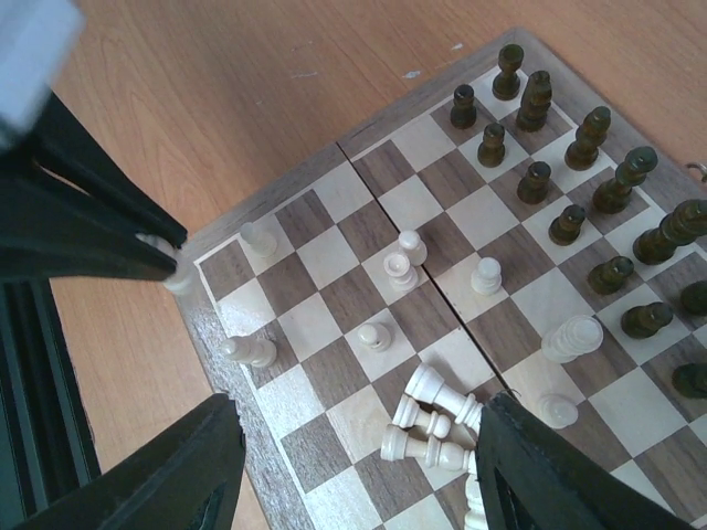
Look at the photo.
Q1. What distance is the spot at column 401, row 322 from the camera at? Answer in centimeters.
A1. 24.0 cm

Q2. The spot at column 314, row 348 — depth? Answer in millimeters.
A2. 247 mm

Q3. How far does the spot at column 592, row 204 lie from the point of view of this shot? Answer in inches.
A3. 9.3 in

